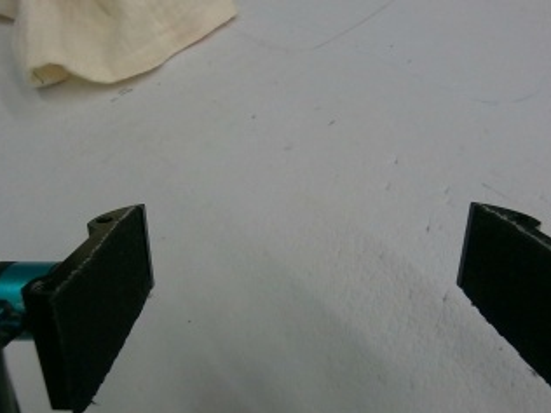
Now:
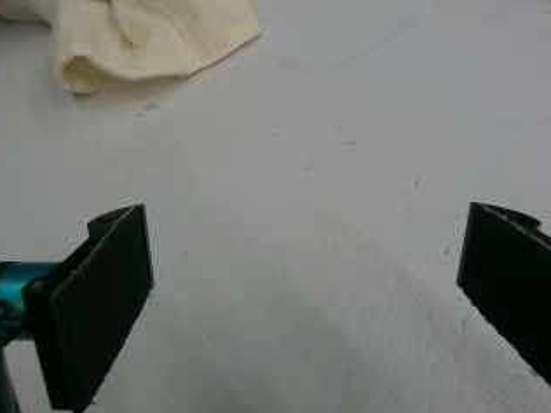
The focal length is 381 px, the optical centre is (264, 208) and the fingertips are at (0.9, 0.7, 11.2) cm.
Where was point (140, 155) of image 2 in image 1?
[114, 141]
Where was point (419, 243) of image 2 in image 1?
[400, 221]
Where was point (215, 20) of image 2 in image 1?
[189, 1]
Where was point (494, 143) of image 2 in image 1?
[474, 121]
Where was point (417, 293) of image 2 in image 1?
[398, 271]
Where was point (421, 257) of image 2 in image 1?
[401, 234]
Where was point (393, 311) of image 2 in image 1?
[374, 289]
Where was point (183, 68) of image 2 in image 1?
[158, 60]
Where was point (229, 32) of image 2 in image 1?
[203, 14]
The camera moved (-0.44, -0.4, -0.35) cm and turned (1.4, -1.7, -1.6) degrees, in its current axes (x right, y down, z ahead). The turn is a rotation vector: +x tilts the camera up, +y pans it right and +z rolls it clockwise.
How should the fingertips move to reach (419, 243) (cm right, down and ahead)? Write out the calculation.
In image 1: (400, 221)
Lens distortion: small
Corrected for the turn = (400, 221) rotated by (-1.4, 1.7, 1.6) degrees = (413, 235)
Disparity in y = 235 - 243 = -8 px, too small to triangulate
Depth by eye ~ 17.1 cm
Right of the camera = (x - centre x) * depth / focal length = (419 - 264) * 17.1 / 381 = 7.0 cm
Down from the camera = (y - centre y) * depth / focal length = (243 - 208) * 17.1 / 381 = 1.6 cm
From the fingertips = (right, down, depth) - fingertips = (7.0, 1.6, 17.1) - (0.9, 0.7, 11.2) = (6.1, 0.9, 5.9) cm
If I closed now, would that point be between the fingertips? no
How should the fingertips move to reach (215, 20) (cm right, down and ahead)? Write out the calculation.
In image 1: (189, 1)
Lens distortion: small
Corrected for the turn = (189, 1) rotated by (-1.4, 1.7, 1.6) degrees = (207, 12)
Disparity in x = 207 - 215 = -8 px, too small to triangulate
Depth by eye ~ 26.8 cm
Right of the camera ~ -3.5 cm
Down from the camera ~ -13.4 cm
From the fingertips = (right, down, depth) - fingertips = (-3.5, -13.4, 26.8) - (0.9, 0.7, 11.2) = (-4.4, -14.1, 15.6) cm
If I closed now, would that point be between the fingertips? no
